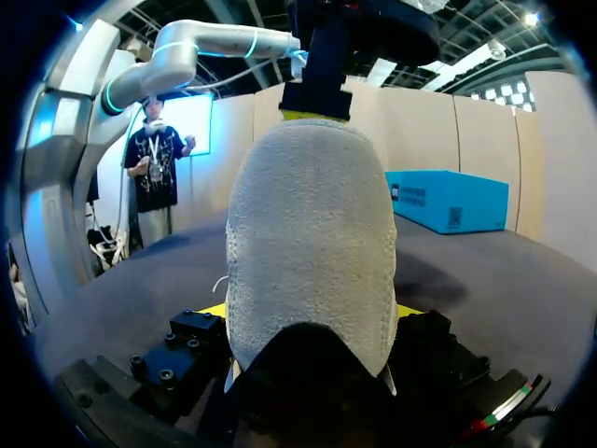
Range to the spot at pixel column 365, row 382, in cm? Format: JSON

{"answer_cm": 4.4}

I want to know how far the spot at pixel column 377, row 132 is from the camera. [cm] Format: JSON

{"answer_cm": 158.7}

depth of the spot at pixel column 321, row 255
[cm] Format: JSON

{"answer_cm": 6.2}

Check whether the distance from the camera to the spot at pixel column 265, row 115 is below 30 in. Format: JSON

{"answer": false}

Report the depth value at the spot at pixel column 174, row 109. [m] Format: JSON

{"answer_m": 1.359}

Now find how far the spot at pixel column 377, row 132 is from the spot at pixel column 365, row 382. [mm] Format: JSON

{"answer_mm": 1904}

